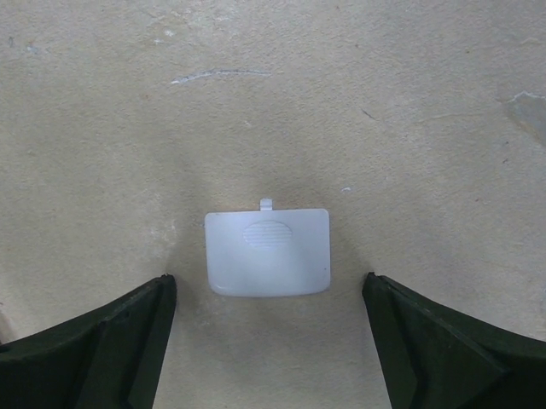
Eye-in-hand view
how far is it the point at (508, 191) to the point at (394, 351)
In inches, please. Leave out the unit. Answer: 3.2
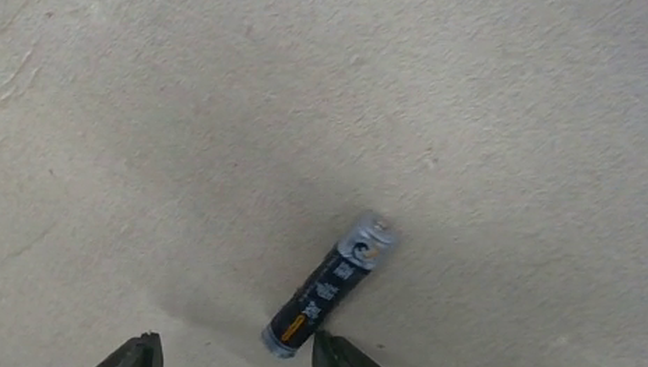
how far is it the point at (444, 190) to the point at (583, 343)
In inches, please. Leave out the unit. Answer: 1.8
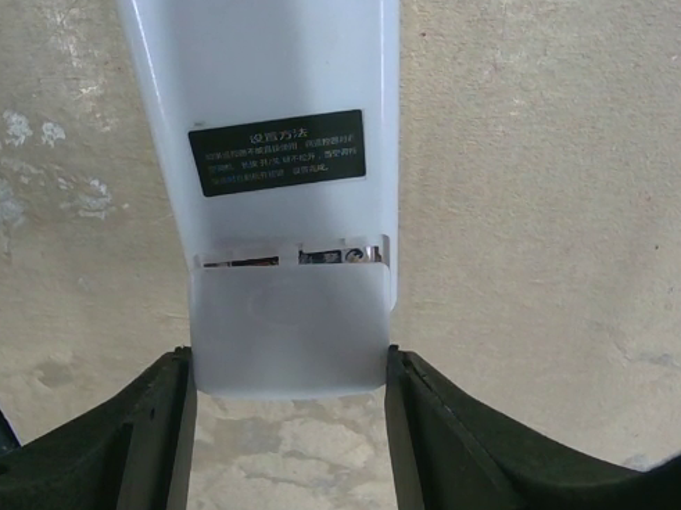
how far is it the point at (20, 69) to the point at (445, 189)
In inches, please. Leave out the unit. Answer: 4.2
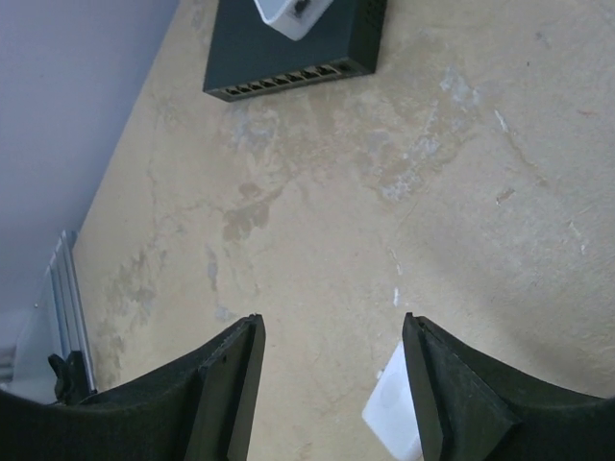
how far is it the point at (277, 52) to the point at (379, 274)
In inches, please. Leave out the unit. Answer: 6.3
